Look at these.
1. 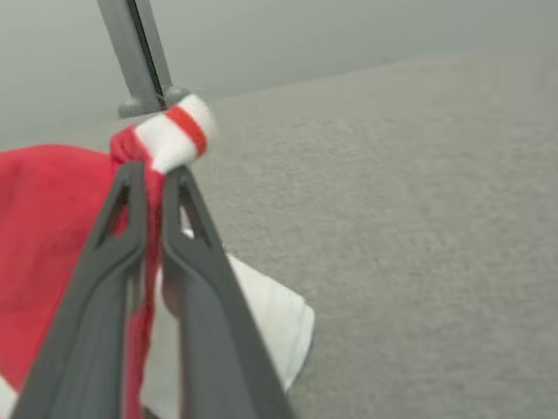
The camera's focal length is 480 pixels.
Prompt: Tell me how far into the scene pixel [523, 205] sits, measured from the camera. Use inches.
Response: About 9.6in.

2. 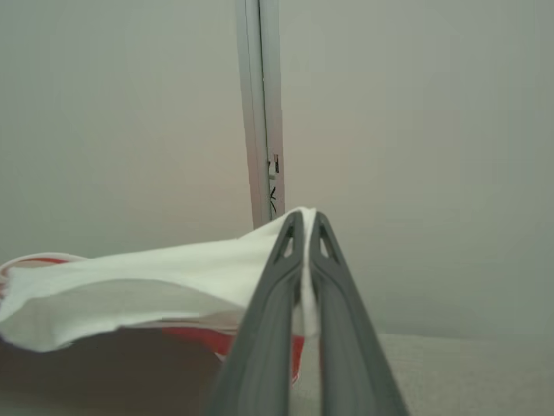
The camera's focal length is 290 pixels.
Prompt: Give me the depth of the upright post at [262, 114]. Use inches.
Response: About 20.5in.

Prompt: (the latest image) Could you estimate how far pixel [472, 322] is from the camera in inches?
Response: About 21.2in.

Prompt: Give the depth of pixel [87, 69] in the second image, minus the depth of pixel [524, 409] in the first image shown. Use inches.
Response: 15.6in.

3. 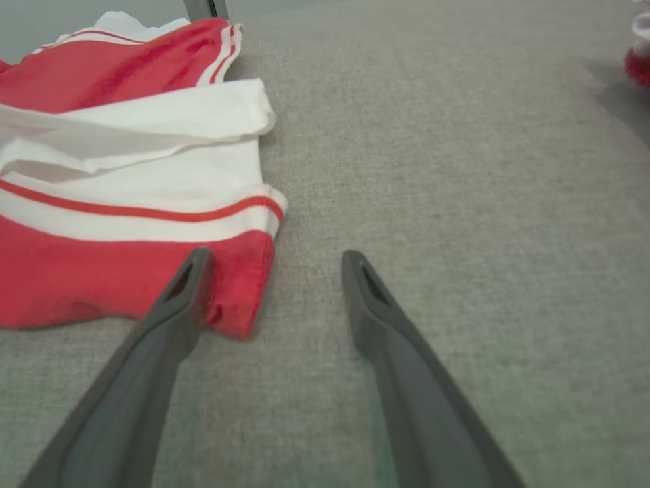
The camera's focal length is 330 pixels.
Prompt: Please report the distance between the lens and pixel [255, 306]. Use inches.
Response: About 3.7in.

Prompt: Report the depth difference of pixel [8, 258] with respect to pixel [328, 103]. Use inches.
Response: About -2.3in.

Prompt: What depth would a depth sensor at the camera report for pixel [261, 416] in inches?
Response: About 3.3in.

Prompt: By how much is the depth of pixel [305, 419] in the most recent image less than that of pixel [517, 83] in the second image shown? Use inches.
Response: 12.0in.

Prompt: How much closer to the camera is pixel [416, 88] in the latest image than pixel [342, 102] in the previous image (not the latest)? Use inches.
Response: 12.2in.

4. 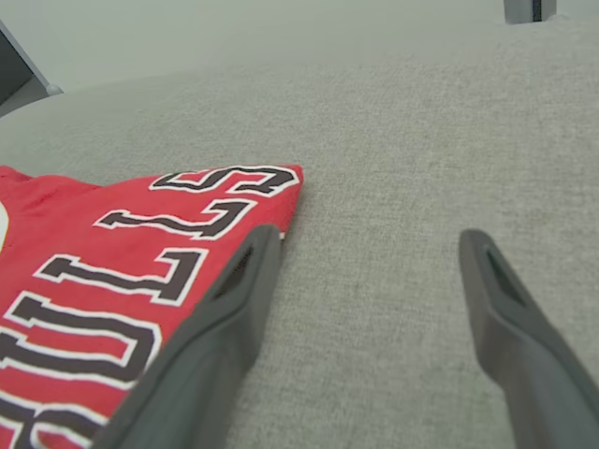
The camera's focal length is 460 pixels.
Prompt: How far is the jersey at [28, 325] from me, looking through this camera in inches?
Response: About 6.7in.

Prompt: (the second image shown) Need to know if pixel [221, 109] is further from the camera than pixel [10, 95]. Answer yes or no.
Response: No.

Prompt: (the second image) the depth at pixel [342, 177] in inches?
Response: About 20.3in.

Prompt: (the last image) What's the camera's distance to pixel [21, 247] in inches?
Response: About 8.5in.

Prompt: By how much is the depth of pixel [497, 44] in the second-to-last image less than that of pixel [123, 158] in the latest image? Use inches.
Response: 6.2in.

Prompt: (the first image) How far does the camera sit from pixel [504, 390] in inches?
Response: About 7.2in.

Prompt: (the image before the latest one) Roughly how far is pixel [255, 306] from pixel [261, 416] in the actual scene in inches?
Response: About 1.1in.

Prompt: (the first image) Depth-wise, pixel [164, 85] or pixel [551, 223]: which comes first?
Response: Pixel [551, 223].

